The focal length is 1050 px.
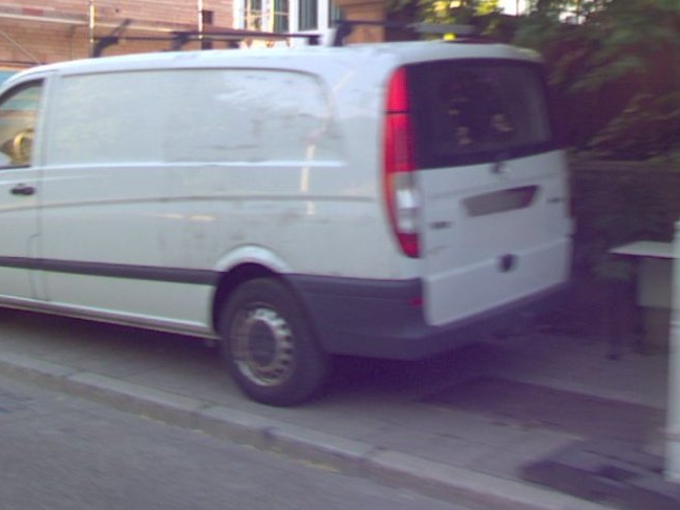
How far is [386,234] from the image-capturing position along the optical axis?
4.90m

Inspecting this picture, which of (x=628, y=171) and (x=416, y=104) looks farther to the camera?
(x=628, y=171)

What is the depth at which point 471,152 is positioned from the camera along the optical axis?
16.7ft

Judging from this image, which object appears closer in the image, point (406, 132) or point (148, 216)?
point (406, 132)

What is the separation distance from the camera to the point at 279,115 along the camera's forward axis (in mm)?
5314

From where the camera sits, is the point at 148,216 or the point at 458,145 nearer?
the point at 458,145

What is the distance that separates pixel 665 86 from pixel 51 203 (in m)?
6.02

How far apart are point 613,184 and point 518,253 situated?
1.53 metres

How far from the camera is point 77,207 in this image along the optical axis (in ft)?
20.8

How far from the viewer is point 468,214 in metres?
5.18

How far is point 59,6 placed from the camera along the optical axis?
73.2 feet

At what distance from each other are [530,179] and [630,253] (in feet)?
4.56

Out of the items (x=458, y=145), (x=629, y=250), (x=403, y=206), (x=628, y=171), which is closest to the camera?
(x=403, y=206)

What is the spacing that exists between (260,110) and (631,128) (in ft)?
11.7

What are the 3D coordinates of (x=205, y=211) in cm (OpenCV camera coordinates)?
(-72, -23, 563)

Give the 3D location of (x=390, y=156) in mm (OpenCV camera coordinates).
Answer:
(229, -436, 4741)

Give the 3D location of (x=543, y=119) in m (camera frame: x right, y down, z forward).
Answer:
(1.18, -0.77, 6.07)

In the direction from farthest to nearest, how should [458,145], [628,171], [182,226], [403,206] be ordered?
[628,171] → [182,226] → [458,145] → [403,206]

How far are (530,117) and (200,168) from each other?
202cm

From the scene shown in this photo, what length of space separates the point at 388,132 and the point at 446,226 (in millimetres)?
517

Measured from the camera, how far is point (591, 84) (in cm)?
571

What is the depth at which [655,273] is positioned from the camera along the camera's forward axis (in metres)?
6.39

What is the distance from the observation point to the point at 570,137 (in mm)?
6065
